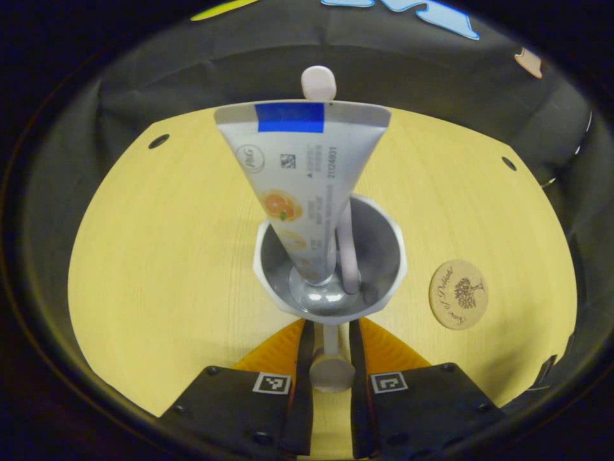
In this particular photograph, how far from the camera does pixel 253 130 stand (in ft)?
0.168

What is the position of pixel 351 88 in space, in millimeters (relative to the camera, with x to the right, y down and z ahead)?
(97, -405, 389)

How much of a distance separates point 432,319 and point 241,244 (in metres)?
0.230

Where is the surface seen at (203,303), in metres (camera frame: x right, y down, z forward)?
(-0.111, 0.084, 0.183)

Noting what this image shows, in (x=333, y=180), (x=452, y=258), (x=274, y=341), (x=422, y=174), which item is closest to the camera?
(x=333, y=180)

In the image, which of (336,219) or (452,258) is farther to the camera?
(452,258)

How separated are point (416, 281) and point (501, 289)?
0.507 feet

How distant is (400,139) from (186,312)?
445mm

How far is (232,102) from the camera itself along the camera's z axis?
44.9 centimetres

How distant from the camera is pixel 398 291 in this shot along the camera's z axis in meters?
0.191

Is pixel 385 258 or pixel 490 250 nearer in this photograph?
pixel 385 258

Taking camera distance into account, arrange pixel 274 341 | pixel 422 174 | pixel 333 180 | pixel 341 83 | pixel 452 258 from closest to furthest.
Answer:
pixel 333 180 → pixel 274 341 → pixel 452 258 → pixel 422 174 → pixel 341 83

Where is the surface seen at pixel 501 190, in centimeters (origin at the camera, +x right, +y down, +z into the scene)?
(39.2, -9.8, 26.9)

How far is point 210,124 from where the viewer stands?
13.79 inches

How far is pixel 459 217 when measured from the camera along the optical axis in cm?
23.6

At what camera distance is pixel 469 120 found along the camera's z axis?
37.2 centimetres

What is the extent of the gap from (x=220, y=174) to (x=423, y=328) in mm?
340

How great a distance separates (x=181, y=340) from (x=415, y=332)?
0.250 metres

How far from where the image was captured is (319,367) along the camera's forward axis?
0.078 m

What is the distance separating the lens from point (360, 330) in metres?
0.118

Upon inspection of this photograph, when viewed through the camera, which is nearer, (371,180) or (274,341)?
(274,341)

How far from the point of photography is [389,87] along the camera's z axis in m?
0.366

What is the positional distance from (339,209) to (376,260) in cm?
7.7
